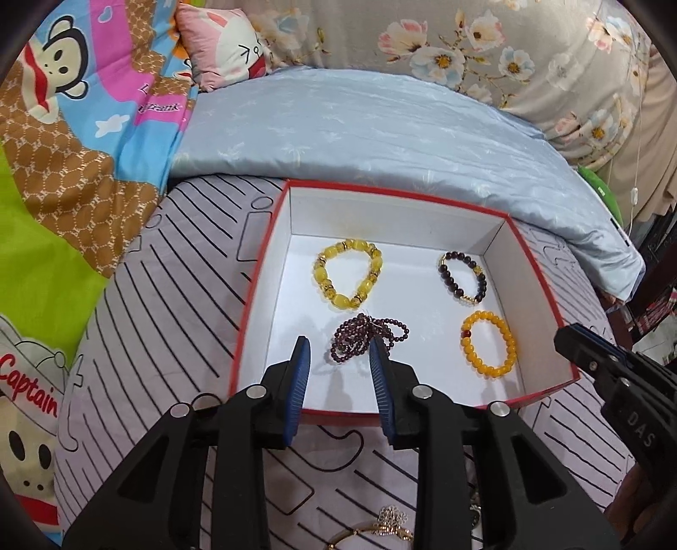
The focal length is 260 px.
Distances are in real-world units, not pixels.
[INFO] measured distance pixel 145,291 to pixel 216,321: 86 millimetres
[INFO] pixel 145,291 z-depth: 197 millimetres
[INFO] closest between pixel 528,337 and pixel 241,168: pixel 528,337
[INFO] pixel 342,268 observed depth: 240 millimetres
